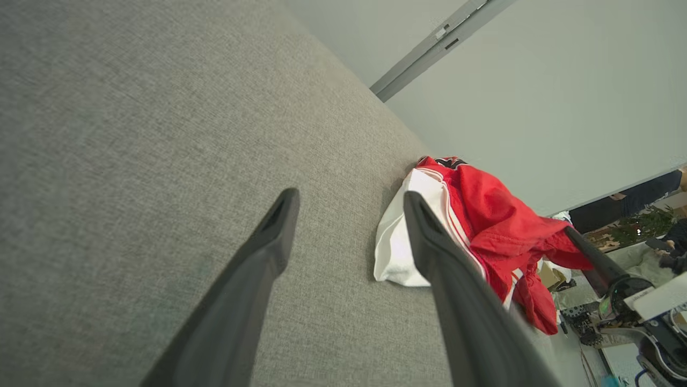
Input: Is the distance from the camera to the surface at [418, 332] smaller than the distance from the camera to the surface at [88, 102]? Yes or no?
Output: No.
Input: what is the distance from camera to the surface at [596, 159] minus the distance to the surface at [57, 272]
Output: Around 28.7 inches.
Input: If I'm looking through this camera, how far away is the surface at [204, 33]?
Output: Around 6.8 inches.
Input: What is the distance between the surface at [204, 33] and the surface at [88, 102], measured point to point?
Output: Around 3.7 inches.
Input: I need the depth offset of the surface at [516, 144] relative to the surface at [288, 278], please.
Output: Around 25.2 inches.
